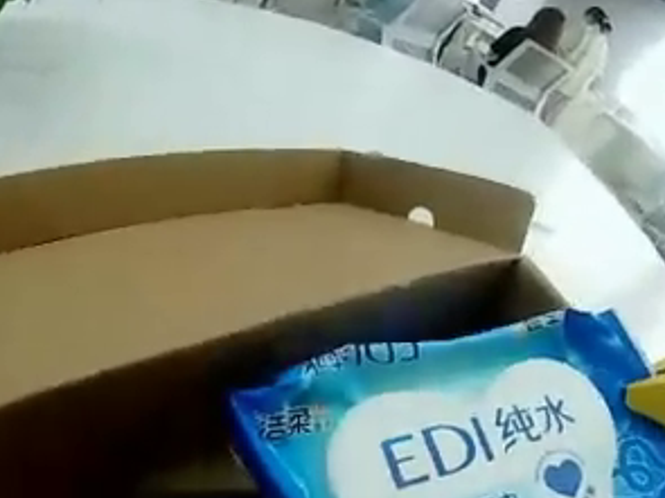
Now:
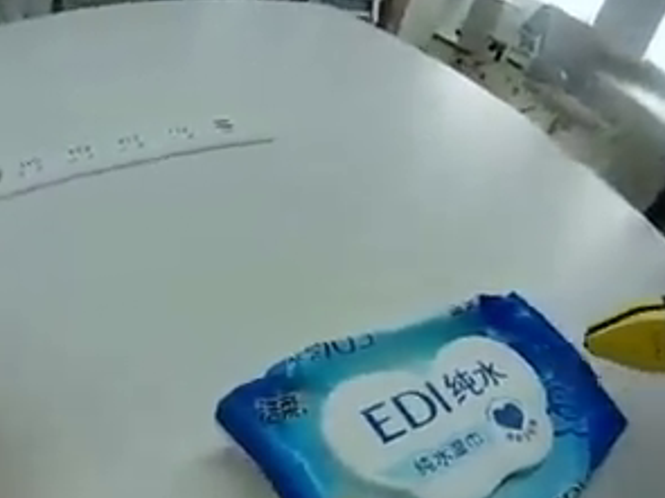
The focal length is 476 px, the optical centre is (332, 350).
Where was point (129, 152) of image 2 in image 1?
hidden
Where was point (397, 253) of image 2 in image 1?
hidden
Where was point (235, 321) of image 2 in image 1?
hidden
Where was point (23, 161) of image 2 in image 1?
hidden
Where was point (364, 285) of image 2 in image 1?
hidden
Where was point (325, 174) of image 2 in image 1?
[580, 266]
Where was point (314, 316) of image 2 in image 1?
hidden
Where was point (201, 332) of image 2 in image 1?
hidden
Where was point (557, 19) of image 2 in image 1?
out of view
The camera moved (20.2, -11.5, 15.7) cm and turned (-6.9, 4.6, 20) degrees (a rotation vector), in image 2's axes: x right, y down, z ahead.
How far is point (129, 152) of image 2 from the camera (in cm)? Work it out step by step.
In image 1: hidden, so can't triangulate
Depth ≈ 32.4 cm
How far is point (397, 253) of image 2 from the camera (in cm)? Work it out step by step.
In image 1: hidden, so can't triangulate
Depth ≈ 31.4 cm
